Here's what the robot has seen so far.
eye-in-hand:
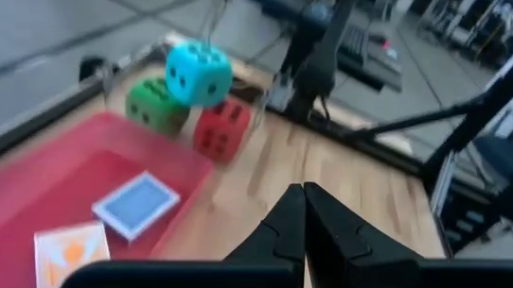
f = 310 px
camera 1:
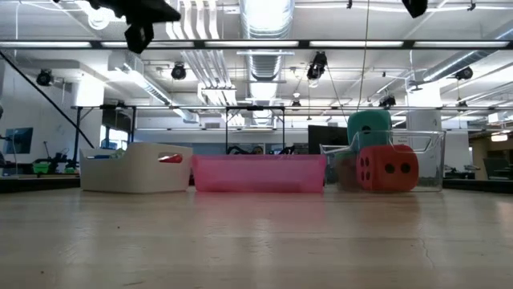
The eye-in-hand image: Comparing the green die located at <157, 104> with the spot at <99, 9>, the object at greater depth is the spot at <99, 9>.
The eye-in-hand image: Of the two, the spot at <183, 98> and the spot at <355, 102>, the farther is the spot at <355, 102>.
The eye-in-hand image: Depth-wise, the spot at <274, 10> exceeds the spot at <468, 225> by 33.3 centimeters.
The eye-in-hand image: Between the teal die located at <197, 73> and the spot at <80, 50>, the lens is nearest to the teal die located at <197, 73>.
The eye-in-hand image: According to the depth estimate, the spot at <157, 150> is 47.4 centimeters from the camera.
